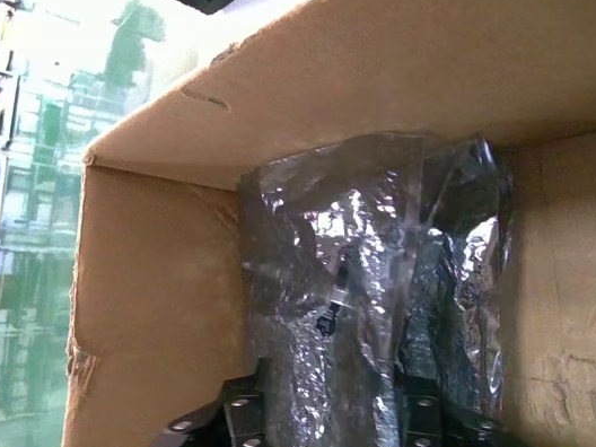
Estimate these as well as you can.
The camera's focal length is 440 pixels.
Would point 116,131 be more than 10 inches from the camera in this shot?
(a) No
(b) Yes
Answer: a
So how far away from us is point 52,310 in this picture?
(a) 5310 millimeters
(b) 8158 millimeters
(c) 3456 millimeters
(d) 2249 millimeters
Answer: c
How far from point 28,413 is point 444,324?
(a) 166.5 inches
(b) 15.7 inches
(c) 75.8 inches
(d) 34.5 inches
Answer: a
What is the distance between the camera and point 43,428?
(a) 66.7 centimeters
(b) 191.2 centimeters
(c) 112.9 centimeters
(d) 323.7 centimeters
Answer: d
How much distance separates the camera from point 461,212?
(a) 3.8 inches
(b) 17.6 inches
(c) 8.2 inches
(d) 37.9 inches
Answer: c
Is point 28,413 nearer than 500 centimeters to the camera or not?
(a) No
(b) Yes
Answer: b
